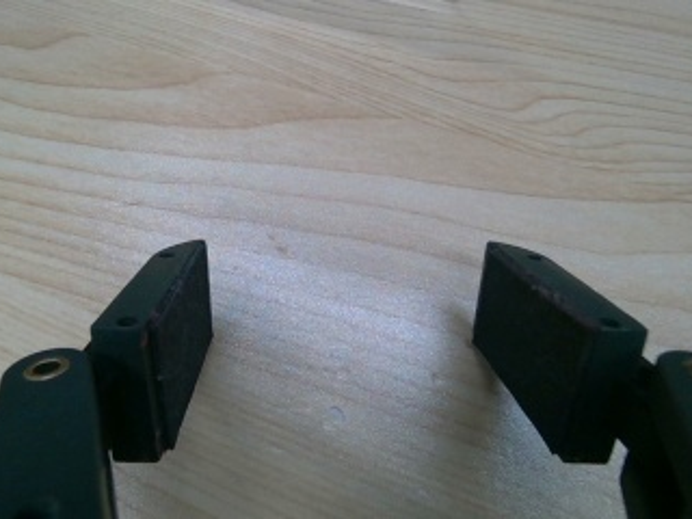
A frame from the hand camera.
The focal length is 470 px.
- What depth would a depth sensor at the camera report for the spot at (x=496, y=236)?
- 4.8 in.
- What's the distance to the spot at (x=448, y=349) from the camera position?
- 4.2 in.
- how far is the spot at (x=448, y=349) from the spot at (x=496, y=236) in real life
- 1.3 in.
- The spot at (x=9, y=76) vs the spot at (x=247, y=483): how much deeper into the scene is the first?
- 1.9 in.
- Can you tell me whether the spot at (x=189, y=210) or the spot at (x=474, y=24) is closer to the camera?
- The spot at (x=189, y=210).
